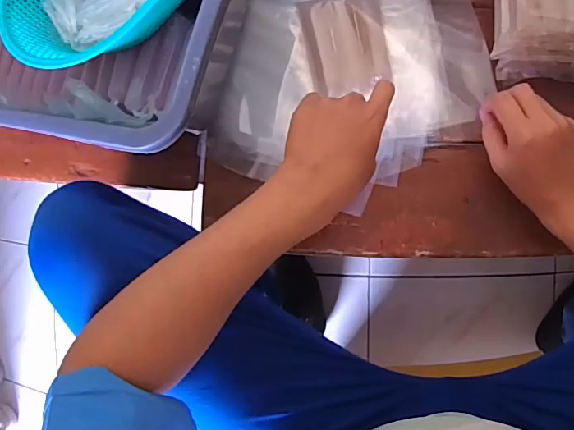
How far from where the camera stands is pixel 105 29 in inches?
17.86

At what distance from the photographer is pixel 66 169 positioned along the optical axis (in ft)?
1.932

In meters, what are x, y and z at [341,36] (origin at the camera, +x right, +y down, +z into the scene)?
(0.053, -0.183, 0.494)

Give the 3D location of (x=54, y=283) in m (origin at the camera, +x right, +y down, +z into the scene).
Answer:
(-0.208, 0.066, 0.413)

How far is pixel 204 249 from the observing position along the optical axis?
0.367 m

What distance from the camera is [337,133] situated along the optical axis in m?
0.396

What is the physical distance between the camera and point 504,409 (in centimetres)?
46.9

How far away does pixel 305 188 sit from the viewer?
1.233ft

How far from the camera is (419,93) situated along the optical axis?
0.489 m

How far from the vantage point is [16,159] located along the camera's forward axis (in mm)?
608

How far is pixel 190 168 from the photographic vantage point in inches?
21.87
